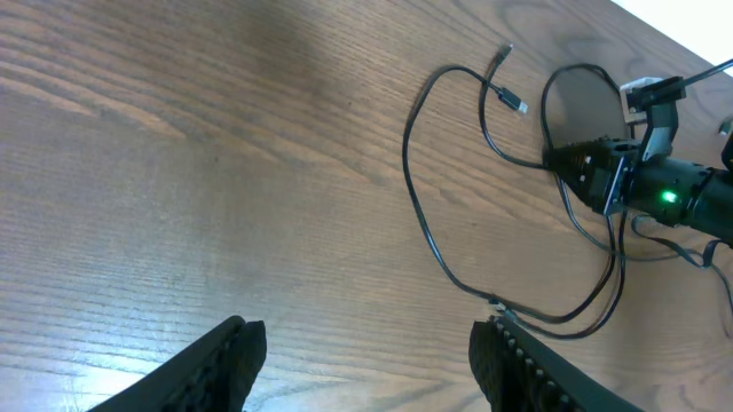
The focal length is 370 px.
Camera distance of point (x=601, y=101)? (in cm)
50.8 centimeters
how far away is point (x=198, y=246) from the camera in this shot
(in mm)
291 millimeters
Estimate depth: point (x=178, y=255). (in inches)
11.2 inches
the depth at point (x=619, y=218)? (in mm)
503 millimeters
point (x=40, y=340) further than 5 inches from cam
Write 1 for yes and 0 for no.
1
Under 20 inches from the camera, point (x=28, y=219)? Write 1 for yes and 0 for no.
1
